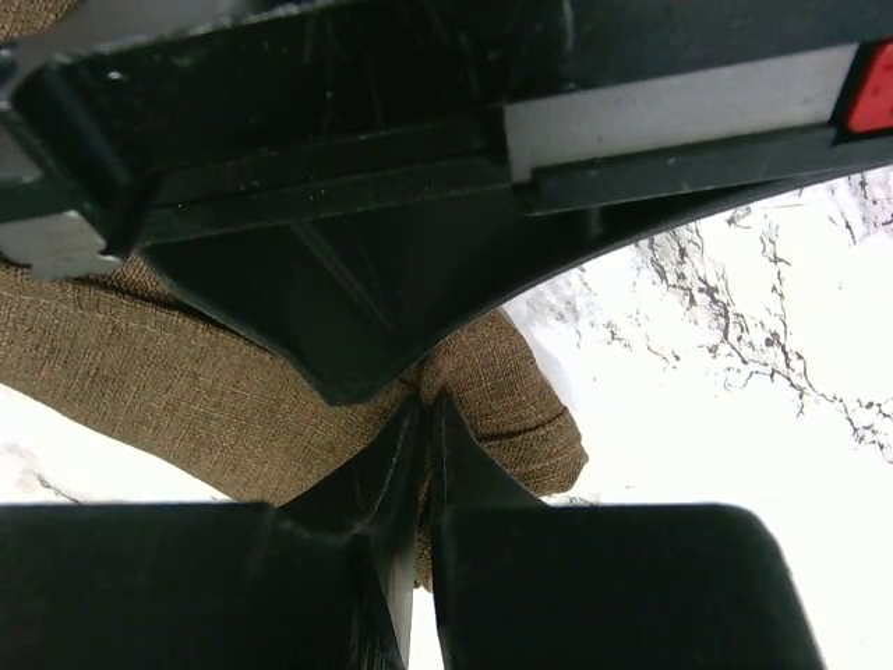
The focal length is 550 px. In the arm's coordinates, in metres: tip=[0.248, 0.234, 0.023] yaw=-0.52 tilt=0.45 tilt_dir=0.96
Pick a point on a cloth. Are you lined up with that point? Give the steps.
Cloth: pixel (106, 349)
Spot straight below the gripper: (427, 389)
Error right in the picture: about -0.077 m
Error up in the picture: about 0.024 m
Picture right, in the arm's axes = (cos(yaw), sin(yaw)) = (cos(-0.52), sin(-0.52)) = (0.868, -0.497)
Picture up, in the arm's axes = (-sin(yaw), cos(yaw)) = (0.497, 0.868)
Move = error right * picture right + error up * picture up = -0.077 * (0.868, -0.497) + 0.024 * (0.497, 0.868) = (-0.055, 0.059) m
Goal = tip + move = (0.248, 0.234) + (-0.055, 0.059) = (0.193, 0.293) m
Distance to move = sqrt((-0.055)^2 + 0.059^2) = 0.081 m
Lined up (within 0.02 m)? 0.081 >= 0.02, so no
